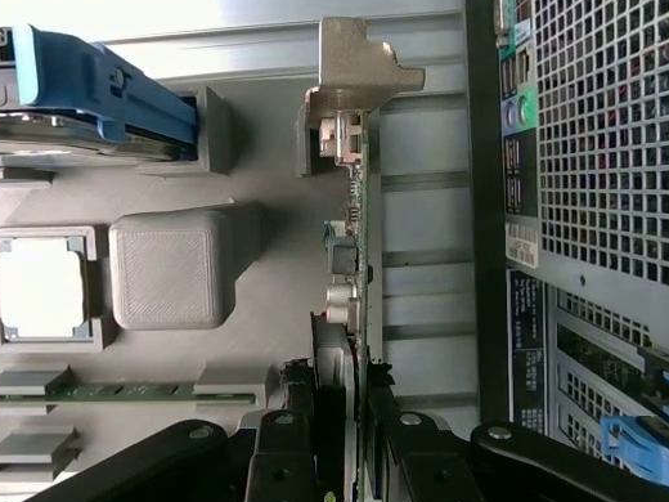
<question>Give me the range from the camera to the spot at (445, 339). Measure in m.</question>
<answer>0.275 metres</answer>
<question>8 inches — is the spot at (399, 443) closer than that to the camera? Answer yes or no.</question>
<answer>Yes</answer>
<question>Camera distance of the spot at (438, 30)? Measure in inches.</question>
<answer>10.0 inches</answer>
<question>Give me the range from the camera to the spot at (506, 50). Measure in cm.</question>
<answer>22.9 centimetres</answer>
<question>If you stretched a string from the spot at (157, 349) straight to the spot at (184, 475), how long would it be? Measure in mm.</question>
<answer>192 millimetres</answer>
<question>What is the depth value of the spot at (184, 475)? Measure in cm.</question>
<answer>8.9 centimetres</answer>
